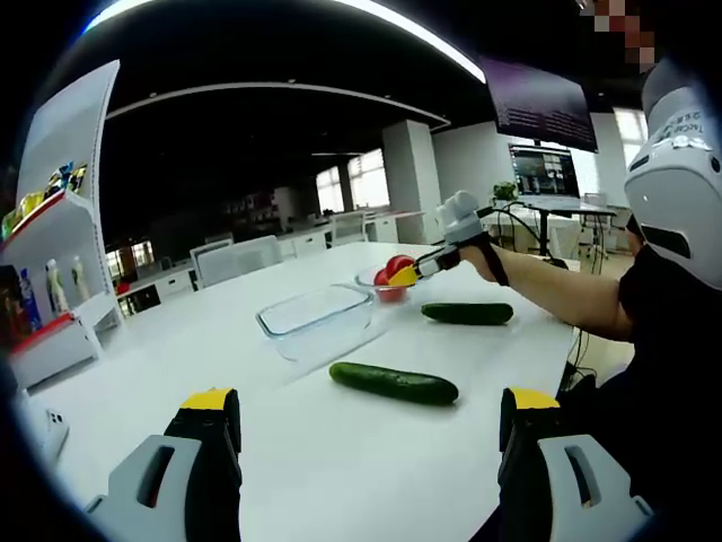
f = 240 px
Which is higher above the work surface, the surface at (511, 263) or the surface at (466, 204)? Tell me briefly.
The surface at (466, 204) is higher.
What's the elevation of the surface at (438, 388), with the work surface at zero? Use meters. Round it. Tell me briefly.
It's 0.03 m up.
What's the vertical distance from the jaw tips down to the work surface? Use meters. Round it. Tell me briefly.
I'd estimate 0.13 m.
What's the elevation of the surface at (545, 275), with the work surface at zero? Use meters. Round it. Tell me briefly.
It's 0.08 m up.
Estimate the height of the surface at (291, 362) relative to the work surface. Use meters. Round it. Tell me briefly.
Its height is 0.00 m.
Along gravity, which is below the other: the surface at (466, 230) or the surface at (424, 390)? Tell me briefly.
It's the surface at (424, 390).
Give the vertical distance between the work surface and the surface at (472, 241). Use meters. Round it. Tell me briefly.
Its height is 0.14 m.
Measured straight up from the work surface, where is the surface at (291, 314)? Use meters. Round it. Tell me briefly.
It's 0.04 m up.
